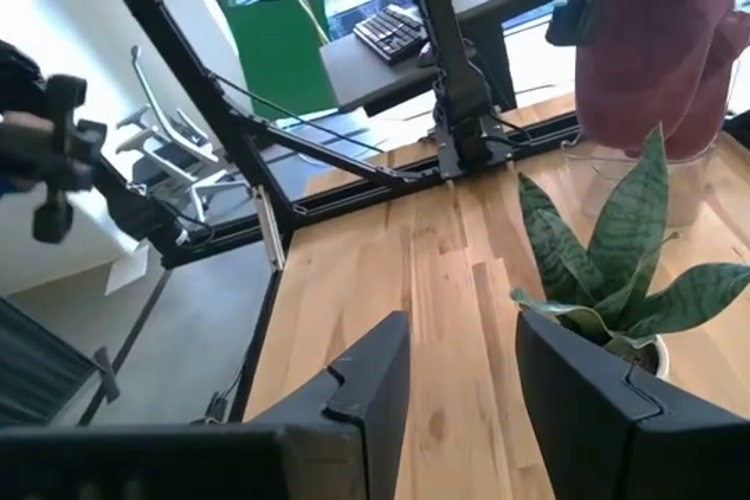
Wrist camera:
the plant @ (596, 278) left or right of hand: right
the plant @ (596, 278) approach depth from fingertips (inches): 8.9
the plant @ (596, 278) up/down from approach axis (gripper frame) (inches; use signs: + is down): 3.4
